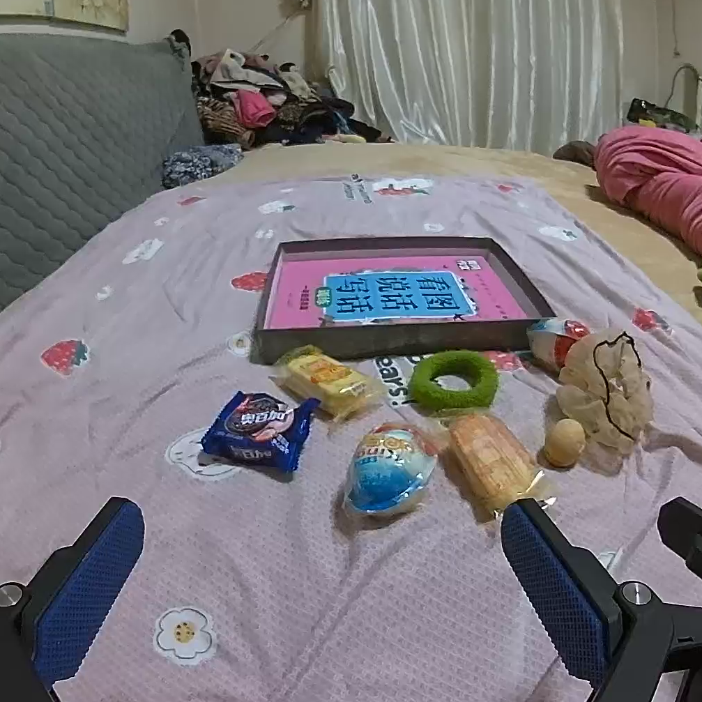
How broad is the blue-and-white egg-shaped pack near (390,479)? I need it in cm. 4.7
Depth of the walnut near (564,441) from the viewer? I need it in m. 0.265
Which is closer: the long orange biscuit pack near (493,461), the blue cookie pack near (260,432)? long orange biscuit pack
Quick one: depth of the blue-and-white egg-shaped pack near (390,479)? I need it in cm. 23.9
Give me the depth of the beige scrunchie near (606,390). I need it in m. 0.273
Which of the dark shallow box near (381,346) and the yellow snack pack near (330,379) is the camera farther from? dark shallow box
